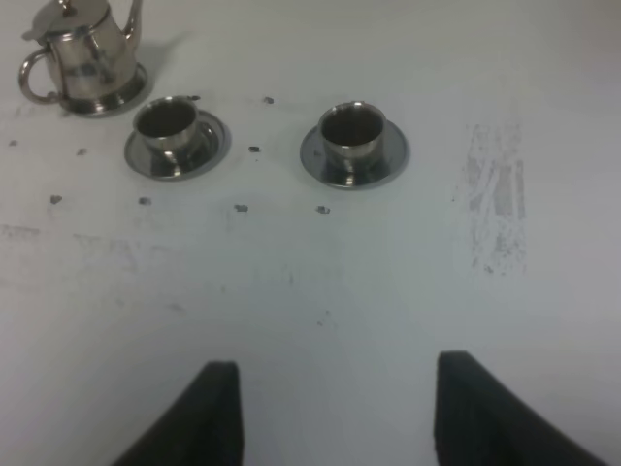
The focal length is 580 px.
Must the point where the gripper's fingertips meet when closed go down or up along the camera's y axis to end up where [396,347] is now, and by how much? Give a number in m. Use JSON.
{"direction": "down", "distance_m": 0.045}

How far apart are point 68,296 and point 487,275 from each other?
0.319m

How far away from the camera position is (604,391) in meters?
0.097

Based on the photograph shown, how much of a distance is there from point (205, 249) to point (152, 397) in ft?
0.421

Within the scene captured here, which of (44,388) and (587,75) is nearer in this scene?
(44,388)

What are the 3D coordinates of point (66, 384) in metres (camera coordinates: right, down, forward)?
(-0.166, 0.101, 0.405)

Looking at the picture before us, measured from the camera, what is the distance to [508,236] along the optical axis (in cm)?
45.3

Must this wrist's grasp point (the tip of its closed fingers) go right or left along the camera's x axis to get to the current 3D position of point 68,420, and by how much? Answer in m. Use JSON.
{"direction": "left", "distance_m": 0.043}

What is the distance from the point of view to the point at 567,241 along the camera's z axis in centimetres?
44.5

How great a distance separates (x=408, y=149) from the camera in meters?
0.527

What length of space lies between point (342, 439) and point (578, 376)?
0.278m

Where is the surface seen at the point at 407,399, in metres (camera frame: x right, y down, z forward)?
(0.063, 0.104, 0.376)

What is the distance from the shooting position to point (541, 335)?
0.397m

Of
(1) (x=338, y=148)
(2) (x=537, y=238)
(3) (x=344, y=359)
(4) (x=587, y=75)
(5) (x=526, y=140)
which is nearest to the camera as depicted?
(3) (x=344, y=359)

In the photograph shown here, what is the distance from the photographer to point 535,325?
1.319 ft

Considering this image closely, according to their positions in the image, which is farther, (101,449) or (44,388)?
(44,388)

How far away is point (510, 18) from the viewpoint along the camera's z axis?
64.7 cm

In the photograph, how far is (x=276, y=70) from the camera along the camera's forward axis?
0.627 m

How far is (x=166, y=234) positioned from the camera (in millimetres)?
489

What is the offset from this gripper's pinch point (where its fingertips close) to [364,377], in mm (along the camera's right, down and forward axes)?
(32, 62, 269)

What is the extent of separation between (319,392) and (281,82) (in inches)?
13.82

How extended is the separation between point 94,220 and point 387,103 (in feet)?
0.964

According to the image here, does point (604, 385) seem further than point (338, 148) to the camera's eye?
No

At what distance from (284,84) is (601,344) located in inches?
15.12

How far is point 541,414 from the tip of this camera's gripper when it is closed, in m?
0.290

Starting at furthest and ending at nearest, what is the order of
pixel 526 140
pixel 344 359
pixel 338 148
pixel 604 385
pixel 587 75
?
pixel 587 75, pixel 526 140, pixel 338 148, pixel 344 359, pixel 604 385

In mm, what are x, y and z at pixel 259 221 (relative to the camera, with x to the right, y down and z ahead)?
(-41, -13, 488)
